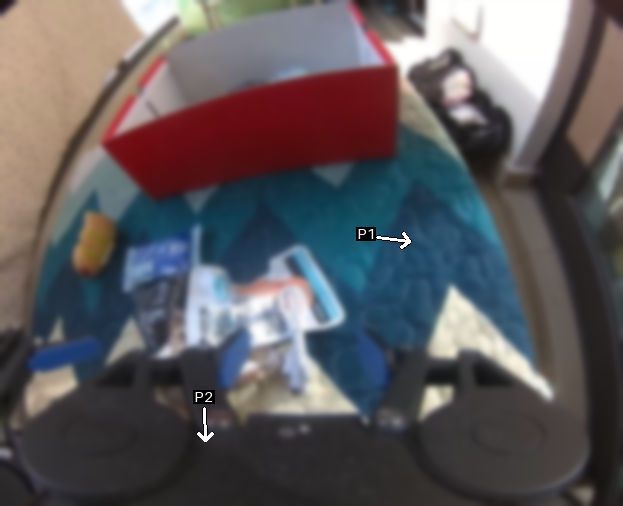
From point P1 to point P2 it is 208 mm.
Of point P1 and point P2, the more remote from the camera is point P1.
